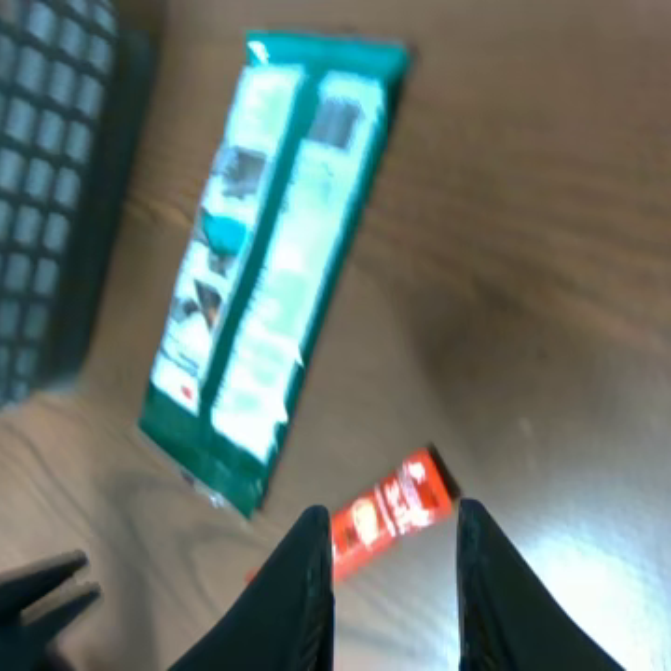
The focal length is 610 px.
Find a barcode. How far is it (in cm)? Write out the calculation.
Pixel: (340, 112)
Edges: (327, 144), (343, 100)
Span in the image = √((343 - 327)² + (144 - 100)²) = 47 px
Actual span ≈ 2.8 cm
Distance from the camera = focal length · actual span / span in the image = 610 · 2.8 / 47 = 36.3 cm
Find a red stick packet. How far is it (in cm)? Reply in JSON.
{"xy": [407, 504], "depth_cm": 32.2}
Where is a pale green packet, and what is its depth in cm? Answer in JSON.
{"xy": [319, 82], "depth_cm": 37.5}
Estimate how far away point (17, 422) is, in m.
0.59
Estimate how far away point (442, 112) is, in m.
0.34
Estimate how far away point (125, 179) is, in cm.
51.2
